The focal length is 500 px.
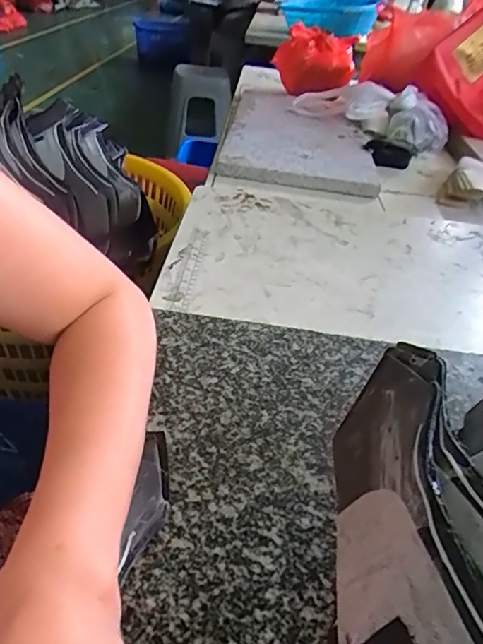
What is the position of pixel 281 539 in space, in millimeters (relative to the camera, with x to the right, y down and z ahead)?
(25, 139, 320)

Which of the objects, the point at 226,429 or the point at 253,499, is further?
the point at 226,429

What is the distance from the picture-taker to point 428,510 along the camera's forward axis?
0.651ft

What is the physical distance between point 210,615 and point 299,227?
1.760 ft

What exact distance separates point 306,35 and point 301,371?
1.32m

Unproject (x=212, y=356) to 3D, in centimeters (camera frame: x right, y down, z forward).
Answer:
(-2.6, 3.1, 45.0)

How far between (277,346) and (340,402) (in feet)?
0.27

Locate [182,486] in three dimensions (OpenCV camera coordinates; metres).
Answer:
(-0.040, 0.113, 0.343)

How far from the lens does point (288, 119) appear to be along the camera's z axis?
1188mm

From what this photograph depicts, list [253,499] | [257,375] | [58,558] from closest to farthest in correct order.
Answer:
[58,558]
[253,499]
[257,375]

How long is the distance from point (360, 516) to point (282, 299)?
0.34 metres

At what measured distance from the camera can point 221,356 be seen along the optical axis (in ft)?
1.48

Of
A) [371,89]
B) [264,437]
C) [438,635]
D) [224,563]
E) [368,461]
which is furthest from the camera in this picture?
[371,89]

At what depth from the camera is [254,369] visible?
1.455 feet

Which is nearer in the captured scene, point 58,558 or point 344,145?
point 58,558

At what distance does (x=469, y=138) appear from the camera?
1187mm

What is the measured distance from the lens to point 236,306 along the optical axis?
550mm

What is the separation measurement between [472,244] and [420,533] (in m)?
0.63

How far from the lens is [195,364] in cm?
44.1

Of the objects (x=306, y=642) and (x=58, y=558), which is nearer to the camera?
(x=58, y=558)

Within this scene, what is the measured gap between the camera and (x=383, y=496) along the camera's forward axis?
23.2 cm

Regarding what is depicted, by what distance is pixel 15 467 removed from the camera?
3.402 feet

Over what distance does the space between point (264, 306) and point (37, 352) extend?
37.9 cm
